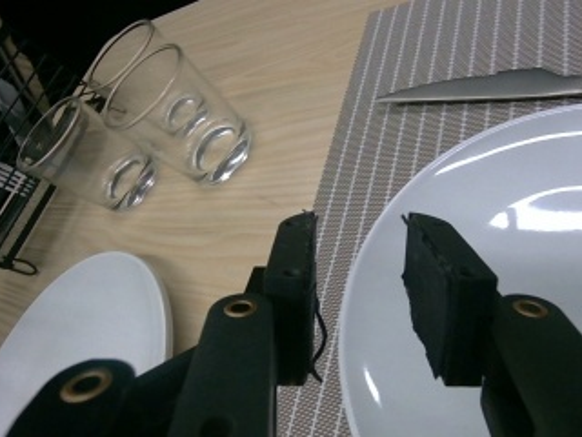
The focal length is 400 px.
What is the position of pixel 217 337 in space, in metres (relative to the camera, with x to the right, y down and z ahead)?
(-0.011, 0.019, 0.063)

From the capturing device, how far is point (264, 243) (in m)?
0.265

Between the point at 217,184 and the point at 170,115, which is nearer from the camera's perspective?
the point at 170,115

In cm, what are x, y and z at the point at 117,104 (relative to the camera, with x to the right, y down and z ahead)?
(-12.6, -8.3, 29.9)

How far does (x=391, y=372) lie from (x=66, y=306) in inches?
11.02

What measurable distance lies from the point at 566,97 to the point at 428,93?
75mm

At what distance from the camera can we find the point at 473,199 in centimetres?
18.6

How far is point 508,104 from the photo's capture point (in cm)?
21.0

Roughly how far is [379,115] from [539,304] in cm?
21.1

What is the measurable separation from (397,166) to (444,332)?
0.172 metres

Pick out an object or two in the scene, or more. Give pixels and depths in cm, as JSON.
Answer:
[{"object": "smaller white plate", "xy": [579, 254], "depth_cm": 15.4}, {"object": "table knife", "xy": [531, 84], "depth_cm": 20.4}]

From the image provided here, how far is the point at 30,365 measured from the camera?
1.083ft

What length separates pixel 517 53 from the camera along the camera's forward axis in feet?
0.728

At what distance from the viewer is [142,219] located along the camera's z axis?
0.359m

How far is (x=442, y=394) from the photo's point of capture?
0.160 m

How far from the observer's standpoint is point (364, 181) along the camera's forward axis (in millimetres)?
242

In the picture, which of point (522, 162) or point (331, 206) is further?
point (331, 206)

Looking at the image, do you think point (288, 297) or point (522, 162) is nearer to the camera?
point (288, 297)
